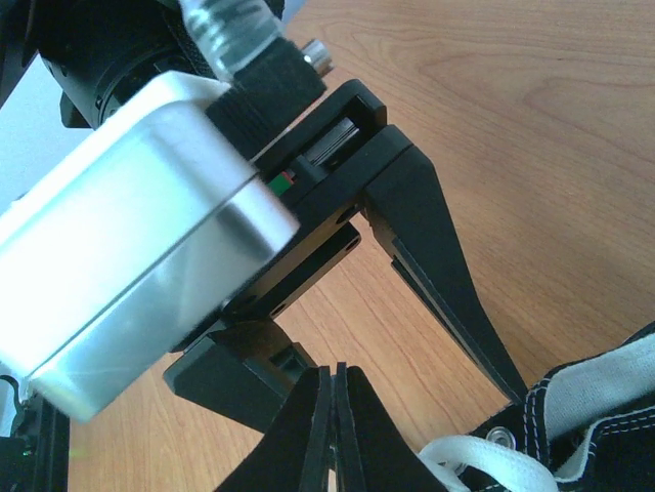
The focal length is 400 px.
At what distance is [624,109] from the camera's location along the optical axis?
209 millimetres

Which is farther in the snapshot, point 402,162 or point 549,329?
point 549,329

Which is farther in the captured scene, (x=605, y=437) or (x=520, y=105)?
(x=520, y=105)

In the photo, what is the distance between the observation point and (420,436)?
199mm

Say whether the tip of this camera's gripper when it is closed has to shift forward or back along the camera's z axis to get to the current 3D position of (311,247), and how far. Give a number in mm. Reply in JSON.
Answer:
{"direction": "forward", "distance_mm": 27}

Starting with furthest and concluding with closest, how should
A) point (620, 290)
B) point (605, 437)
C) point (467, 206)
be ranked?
1. point (467, 206)
2. point (620, 290)
3. point (605, 437)

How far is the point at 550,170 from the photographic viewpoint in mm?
220

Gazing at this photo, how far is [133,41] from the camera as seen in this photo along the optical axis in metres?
0.13

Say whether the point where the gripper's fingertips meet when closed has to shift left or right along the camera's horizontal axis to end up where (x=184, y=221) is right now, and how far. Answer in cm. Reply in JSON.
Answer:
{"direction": "left", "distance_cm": 2.1}

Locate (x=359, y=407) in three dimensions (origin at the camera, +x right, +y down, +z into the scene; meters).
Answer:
(0.006, 0.029, 0.072)

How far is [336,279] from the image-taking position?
0.922 ft

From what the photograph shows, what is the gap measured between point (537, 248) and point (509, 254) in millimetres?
14

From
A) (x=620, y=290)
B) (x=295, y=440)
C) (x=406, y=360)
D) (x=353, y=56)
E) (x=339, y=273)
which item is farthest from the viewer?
(x=353, y=56)

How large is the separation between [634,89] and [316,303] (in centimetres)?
22.2

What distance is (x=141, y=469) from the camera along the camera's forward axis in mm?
315

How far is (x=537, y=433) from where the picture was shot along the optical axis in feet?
0.39

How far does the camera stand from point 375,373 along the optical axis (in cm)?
23.0

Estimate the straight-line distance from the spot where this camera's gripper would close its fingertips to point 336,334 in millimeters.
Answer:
166

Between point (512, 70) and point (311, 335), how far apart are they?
0.736 feet

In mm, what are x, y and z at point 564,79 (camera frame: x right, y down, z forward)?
(143, -100, 240)

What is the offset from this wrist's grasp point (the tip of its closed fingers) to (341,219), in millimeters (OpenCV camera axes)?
(3, -42, 26)

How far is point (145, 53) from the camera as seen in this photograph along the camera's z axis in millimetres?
135

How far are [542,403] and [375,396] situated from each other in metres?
0.08

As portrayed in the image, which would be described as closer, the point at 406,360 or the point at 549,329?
the point at 549,329

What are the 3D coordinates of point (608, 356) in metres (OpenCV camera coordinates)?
(0.087, 0.034, 0.123)

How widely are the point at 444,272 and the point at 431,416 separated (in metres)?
0.12

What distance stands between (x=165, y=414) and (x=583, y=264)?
319 millimetres
